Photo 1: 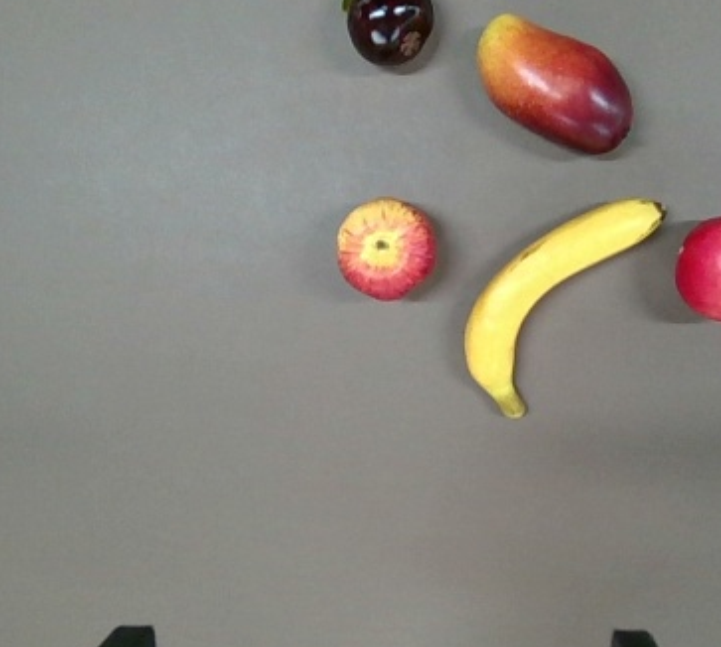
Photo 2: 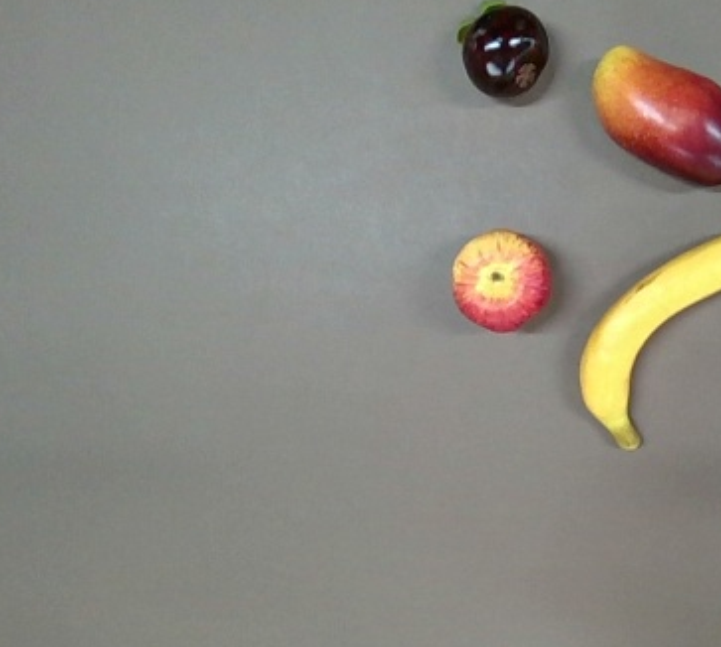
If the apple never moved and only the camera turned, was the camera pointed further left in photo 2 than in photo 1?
yes
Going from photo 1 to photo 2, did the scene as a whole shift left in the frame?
no
